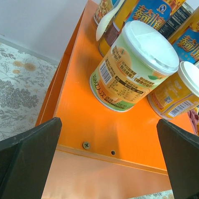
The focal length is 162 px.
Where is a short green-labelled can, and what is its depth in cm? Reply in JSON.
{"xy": [137, 66], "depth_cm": 15.7}
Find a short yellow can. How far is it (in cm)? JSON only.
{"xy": [181, 93], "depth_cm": 22.2}
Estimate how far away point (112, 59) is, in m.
0.174
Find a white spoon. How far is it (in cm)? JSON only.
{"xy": [108, 20], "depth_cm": 23.5}
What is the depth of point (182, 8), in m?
0.278
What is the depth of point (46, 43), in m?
0.628
